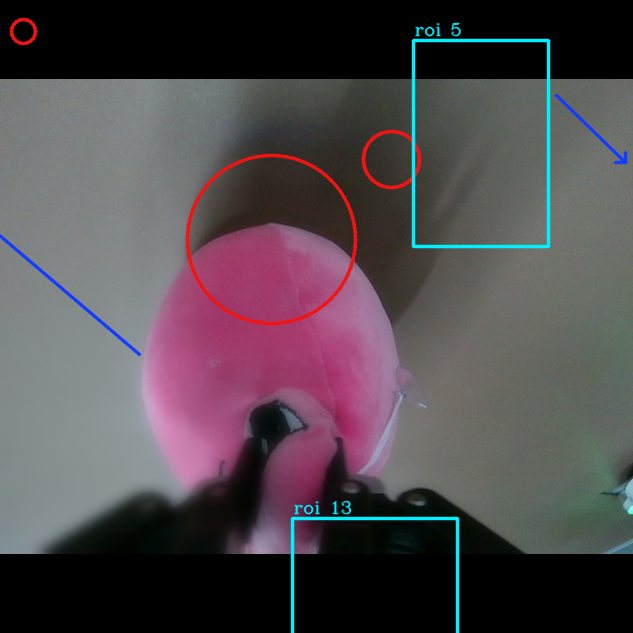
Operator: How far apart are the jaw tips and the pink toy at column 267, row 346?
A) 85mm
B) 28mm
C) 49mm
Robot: C
